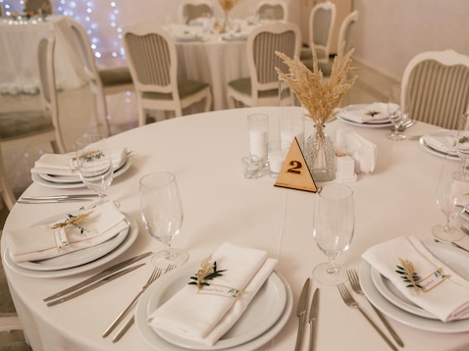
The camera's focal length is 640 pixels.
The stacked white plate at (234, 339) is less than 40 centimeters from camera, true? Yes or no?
No.

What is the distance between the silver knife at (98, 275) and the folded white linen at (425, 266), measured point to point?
Somewhere around 62.6 centimeters.

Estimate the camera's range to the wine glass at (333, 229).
Maybe 117.4 centimeters.

